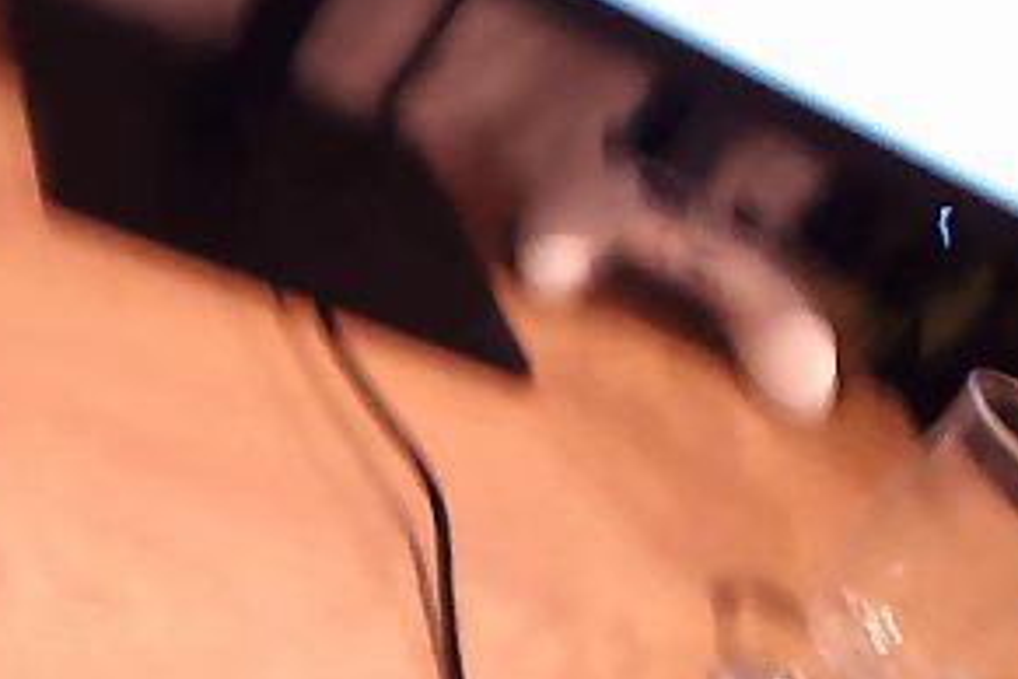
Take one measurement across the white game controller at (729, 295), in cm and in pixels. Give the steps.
Actual size ≈ 14.6 cm
Endpoints: (536, 202), (835, 347)
Size in the image = √((835 − 536)² + (347 − 202)²) = 332 px
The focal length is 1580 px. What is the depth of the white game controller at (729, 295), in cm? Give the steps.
Depth = focal length × actual size / size in the image = 1580 × 14.6 / 332 = 69.5 cm
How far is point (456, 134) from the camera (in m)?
0.700
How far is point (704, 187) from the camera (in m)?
0.691
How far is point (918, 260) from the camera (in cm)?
73.2
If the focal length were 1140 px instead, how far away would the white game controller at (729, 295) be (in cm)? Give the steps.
Depth = focal length × actual size / size in the image = 1140 × 14.6 / 332 = 50.1 cm
